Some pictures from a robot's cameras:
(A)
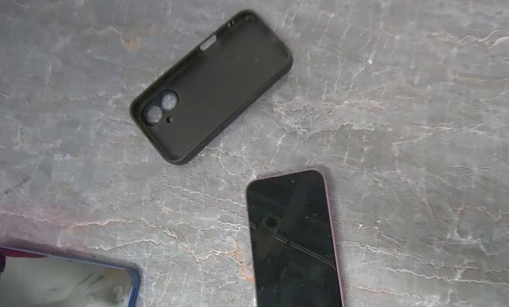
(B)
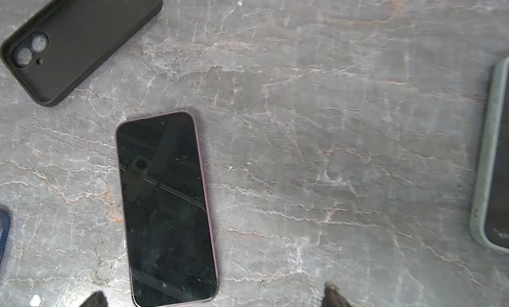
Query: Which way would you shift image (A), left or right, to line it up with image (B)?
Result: left
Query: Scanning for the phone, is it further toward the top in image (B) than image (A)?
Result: yes
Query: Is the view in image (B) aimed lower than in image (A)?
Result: yes
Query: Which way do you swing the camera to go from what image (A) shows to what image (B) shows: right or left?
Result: right
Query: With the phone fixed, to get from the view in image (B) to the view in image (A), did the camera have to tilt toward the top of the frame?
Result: yes
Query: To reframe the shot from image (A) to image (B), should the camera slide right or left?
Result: right
